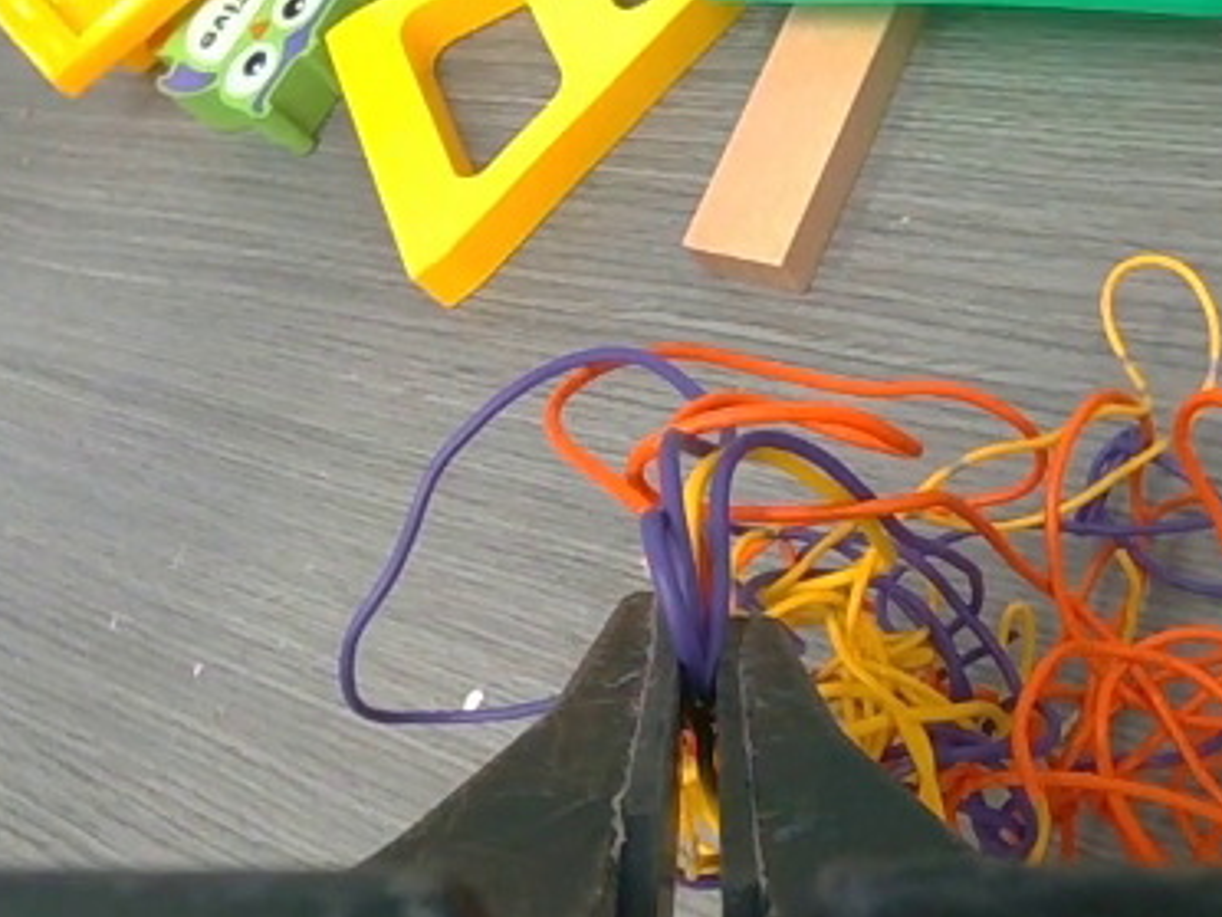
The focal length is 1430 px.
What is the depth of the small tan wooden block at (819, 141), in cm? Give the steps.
Actual span ≈ 2.8 cm
Edges: (747, 108), (863, 162)
Span in the image = √((863 - 747)² + (162 - 108)²) = 128 px
Depth = focal length × actual span / span in the image = 1430 × 2.8 / 128 = 31.3 cm
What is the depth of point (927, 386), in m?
0.271
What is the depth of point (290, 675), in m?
0.318
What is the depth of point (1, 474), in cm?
39.3
